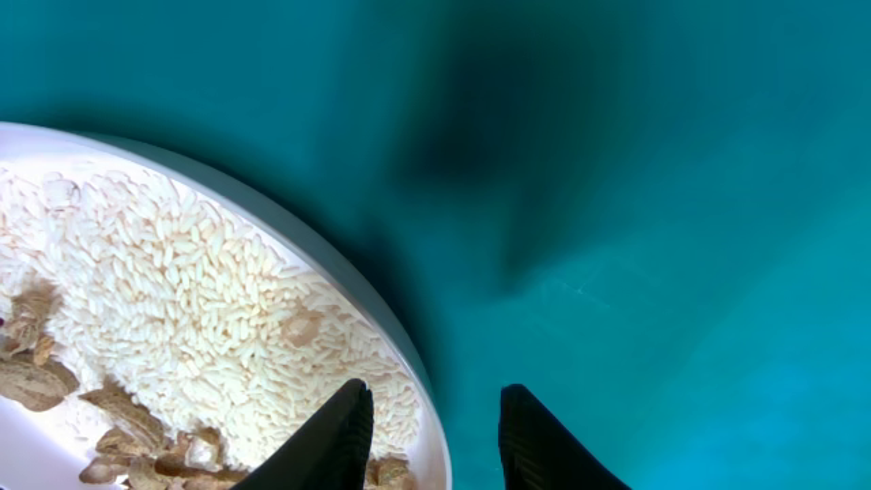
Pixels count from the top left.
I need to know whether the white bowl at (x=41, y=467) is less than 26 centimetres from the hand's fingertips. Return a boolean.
True
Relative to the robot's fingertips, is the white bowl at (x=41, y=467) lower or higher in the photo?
Lower
